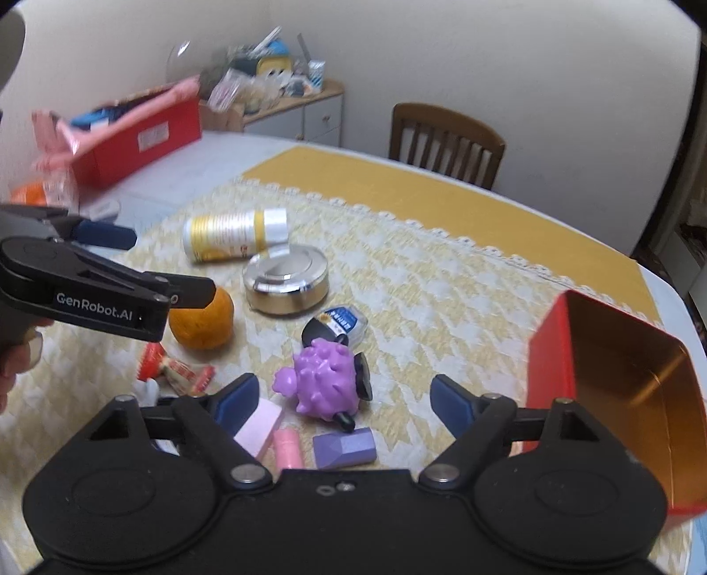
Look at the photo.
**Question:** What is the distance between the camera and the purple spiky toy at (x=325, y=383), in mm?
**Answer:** 188 mm

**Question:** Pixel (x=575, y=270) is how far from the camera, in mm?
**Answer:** 367 mm

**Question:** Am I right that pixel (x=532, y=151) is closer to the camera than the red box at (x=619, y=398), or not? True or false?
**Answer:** False

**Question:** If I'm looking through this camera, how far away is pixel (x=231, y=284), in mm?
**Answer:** 302 mm

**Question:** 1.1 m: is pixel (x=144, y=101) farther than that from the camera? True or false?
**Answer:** False

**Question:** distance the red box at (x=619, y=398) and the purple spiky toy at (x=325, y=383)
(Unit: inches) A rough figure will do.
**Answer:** 11 in

